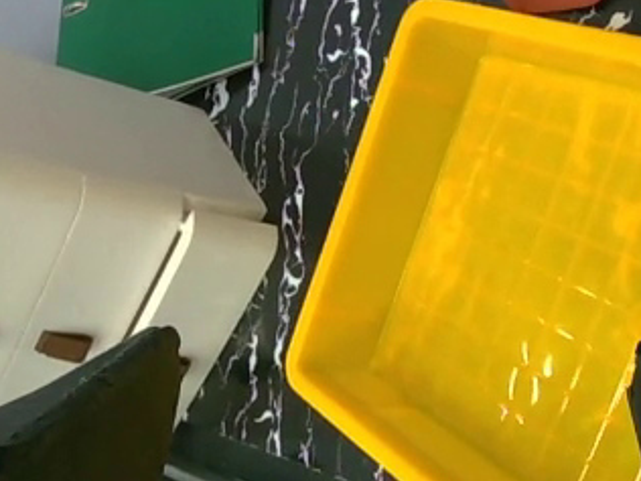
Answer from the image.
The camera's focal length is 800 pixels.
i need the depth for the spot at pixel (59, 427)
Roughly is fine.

Its depth is about 0.10 metres.

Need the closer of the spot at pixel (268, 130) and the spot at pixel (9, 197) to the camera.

Going with the spot at pixel (9, 197).

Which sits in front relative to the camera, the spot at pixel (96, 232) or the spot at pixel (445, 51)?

The spot at pixel (445, 51), by the look of it.

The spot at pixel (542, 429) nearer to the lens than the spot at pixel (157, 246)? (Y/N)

Y

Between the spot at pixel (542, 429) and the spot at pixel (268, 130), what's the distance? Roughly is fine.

Estimated: 0.36 metres.

